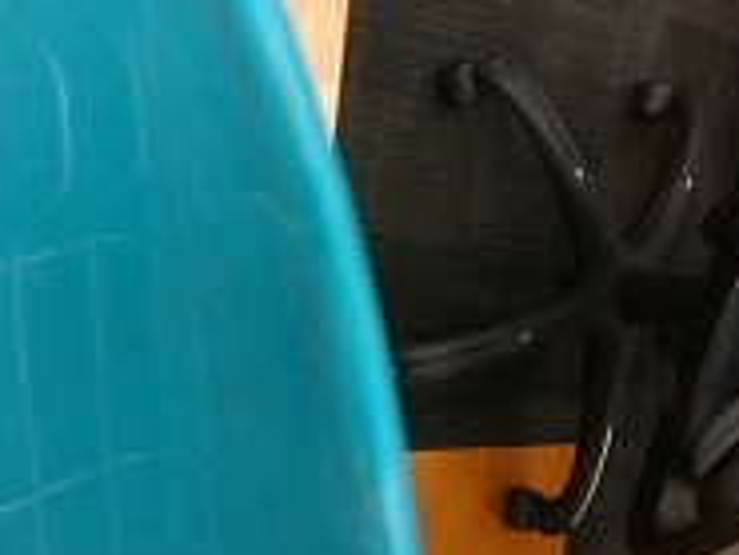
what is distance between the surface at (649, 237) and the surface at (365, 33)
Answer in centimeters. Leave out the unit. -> 44.1
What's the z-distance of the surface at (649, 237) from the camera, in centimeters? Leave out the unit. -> 154.0
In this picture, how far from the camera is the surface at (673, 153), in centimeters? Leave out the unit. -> 161.4
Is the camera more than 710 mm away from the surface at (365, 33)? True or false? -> True
